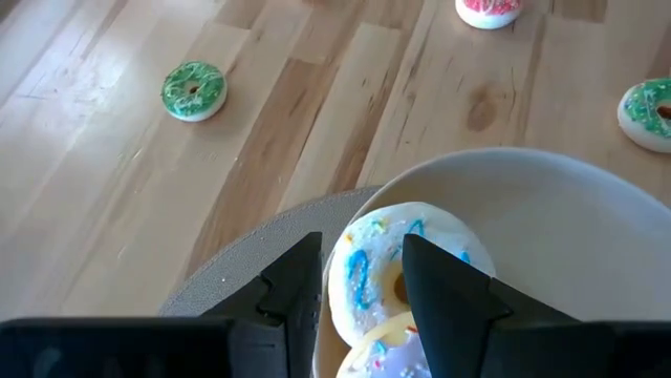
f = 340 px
Suppose a camera move to centre the white plate at 567,210 is too small. Which side of centre will the white plate at 567,210 still be on, left or right? Right.
To move the white plate at 567,210 closer to the middle of the picture, which way would it have to go, left or right? Left.
